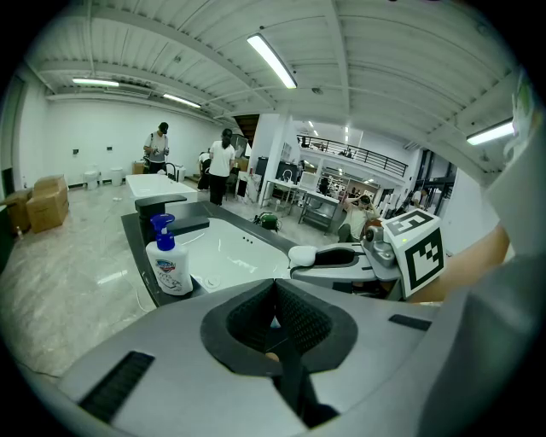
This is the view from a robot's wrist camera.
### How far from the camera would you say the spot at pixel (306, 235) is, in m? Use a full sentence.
The spot at pixel (306, 235) has a depth from the camera of 2.582 m.

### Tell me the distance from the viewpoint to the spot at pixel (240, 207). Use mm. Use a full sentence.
Looking through the camera, the spot at pixel (240, 207) is about 3115 mm away.

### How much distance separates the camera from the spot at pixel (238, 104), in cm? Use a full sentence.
The spot at pixel (238, 104) lies at roughly 333.5 cm from the camera.

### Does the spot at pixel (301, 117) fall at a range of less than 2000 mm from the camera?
No

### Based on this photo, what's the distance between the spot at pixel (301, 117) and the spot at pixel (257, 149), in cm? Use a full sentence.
The spot at pixel (301, 117) and the spot at pixel (257, 149) sit about 162.4 cm from each other.

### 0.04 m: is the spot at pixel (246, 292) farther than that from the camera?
Yes

